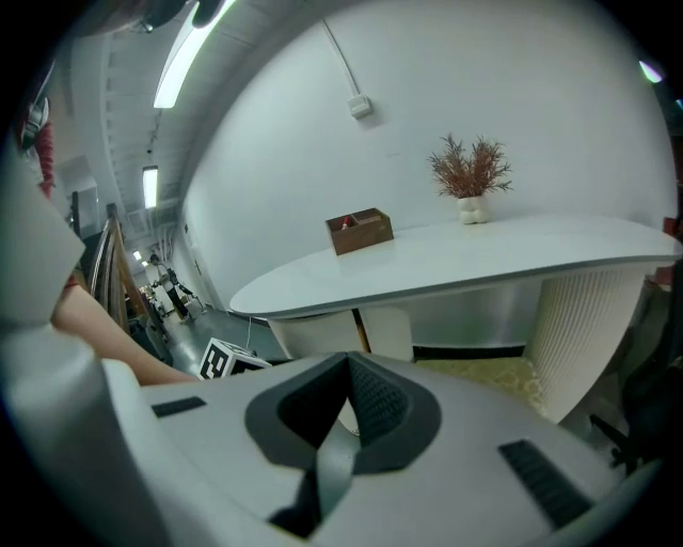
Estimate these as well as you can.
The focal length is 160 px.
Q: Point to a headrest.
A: I can't see the headrest here.
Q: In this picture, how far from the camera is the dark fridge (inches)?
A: I can't tell, because I don't see any dark fridge.
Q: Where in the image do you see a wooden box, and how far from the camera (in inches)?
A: (361, 231), 19.0 inches
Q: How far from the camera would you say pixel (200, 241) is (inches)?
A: approx. 82.9 inches
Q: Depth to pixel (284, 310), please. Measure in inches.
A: approx. 8.5 inches
